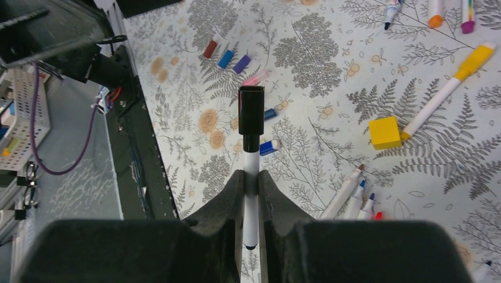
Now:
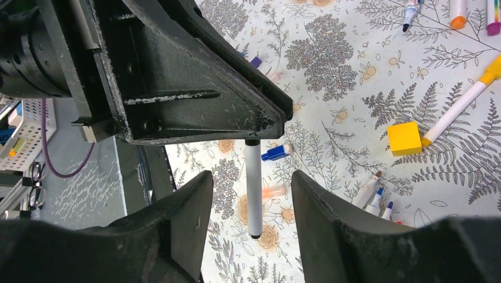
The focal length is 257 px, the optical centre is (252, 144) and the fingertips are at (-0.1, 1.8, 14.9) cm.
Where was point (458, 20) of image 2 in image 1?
[435, 19]
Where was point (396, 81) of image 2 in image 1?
[378, 78]
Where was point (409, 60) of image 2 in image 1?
[390, 57]
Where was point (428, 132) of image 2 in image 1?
[407, 127]
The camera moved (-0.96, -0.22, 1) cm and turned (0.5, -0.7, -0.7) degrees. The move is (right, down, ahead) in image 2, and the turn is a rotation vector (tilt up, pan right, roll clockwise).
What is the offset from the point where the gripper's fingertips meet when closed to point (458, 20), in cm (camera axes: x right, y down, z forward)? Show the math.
Match in image 1: (435, 19)
Lens distortion: small
With the camera's turn undone = (435, 19) rotated by (-0.5, 0.7, 0.7) degrees = (441, 23)
Parallax in x = 441 − 458 = -17 px
Pixels from centre = 441 − 252 = 189 px
Depth = (focal length × move right − pixels from centre × move ahead) ÷ parallax = (257 × (-0.96) − 189 × 1) ÷ (-17) = (-246.72 − 189) ÷ (-17) = -435.72 ÷ (-17) = 25.6 cm
Right of the camera ≈ 20.8 cm
Down from the camera ≈ -12.5 cm
Offset = (right, down, depth) − fingertips = (20.8, -12.5, 25.6) − (-0.1, 1.8, 14.9) = (20.9, -14.3, 10.7) cm
Between the fingers? no
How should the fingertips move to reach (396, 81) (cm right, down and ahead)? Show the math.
Match in image 1: (378, 78)
Lens distortion: small
With the camera's turn undone = (378, 78) rotated by (-0.5, 0.7, 0.7) degrees = (382, 82)
Parallax in x = 382 − 396 = -14 px
Pixels from centre = 382 − 252 = 130 px
Depth = (focal length × move right − pixels from centre × move ahead) ÷ parallax = (257 × (-0.96) − 130 × 1) ÷ (-14) = (-246.72 − 130) ÷ (-14) = -376.72 ÷ (-14) = 26.9 cm
Right of the camera ≈ 15.2 cm
Down from the camera ≈ -6.7 cm
Offset = (right, down, depth) − fingertips = (15.2, -6.7, 26.9) − (-0.1, 1.8, 14.9) = (15.3, -8.5, 12.0) cm
Between the fingers? no
